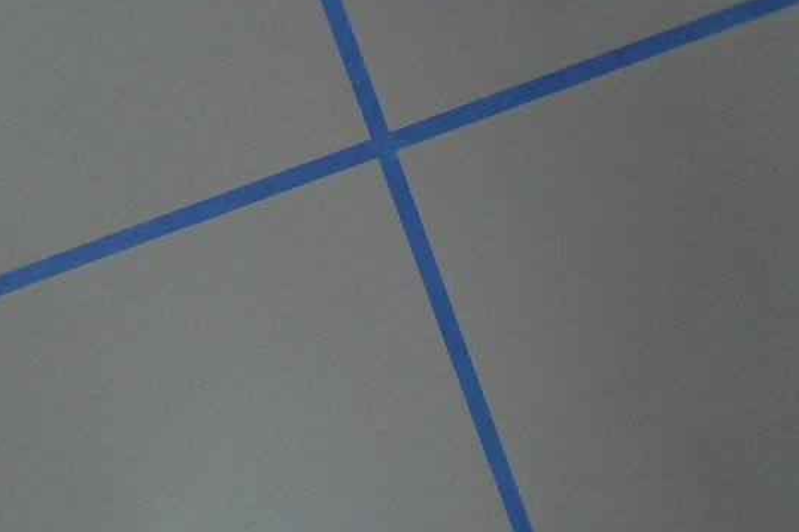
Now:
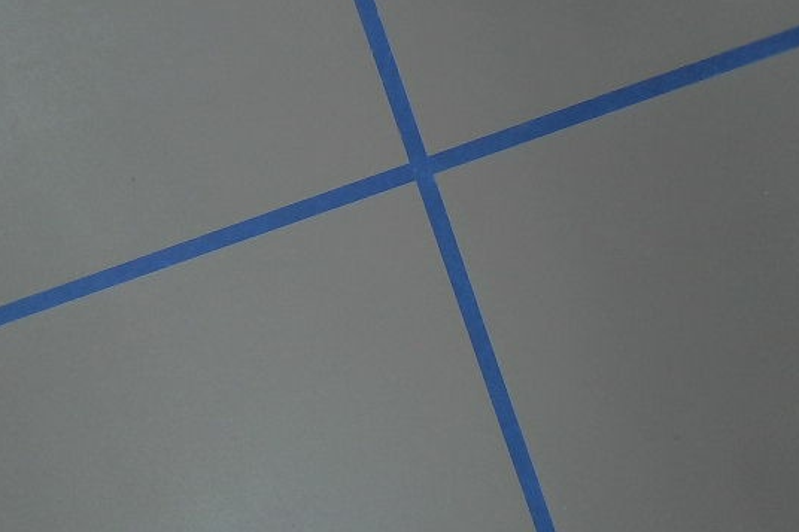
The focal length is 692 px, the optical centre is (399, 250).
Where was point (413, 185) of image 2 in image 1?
[376, 162]
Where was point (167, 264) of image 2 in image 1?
[115, 250]
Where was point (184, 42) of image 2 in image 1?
[128, 13]
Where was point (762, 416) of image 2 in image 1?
[732, 392]
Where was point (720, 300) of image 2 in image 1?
[689, 275]
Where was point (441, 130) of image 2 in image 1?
[403, 105]
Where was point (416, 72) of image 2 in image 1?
[376, 44]
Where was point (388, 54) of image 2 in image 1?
[346, 25]
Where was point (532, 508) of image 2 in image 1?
[504, 494]
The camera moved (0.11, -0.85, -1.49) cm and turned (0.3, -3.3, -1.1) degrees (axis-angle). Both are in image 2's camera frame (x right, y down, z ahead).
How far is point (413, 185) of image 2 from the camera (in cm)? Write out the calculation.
Same point in image 1: (376, 162)
Lens distortion: small
Corrected for the turn = (376, 162) rotated by (-0.3, 3.3, 1.1) degrees = (418, 166)
Disparity in y = 166 - 185 = -19 px
Pixels from centre = 166 - 250 = -84 px
Depth = (focal length * move down - pixels from centre * move ahead) / disparity = (692 * (-0.85) - (-84) * (-1.49)) / (-19) = (-588.2 - 125.16) / (-19) = -713.36 / (-19) = 37.5 cm
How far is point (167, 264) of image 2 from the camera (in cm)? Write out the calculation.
Same point in image 1: (115, 250)
Lens distortion: small
Corrected for the turn = (115, 250) rotated by (-0.3, 3.3, 1.1) degrees = (161, 249)
Disparity in y = 249 - 264 = -15 px
Pixels from centre = 249 - 250 = -1 px
Depth = (focal length * move down - pixels from centre * move ahead) / disparity = (692 * (-0.85) - (-1) * (-1.49)) / (-15) = (-588.2 - 1.49) / (-15) = -589.69 / (-15) = 39.3 cm
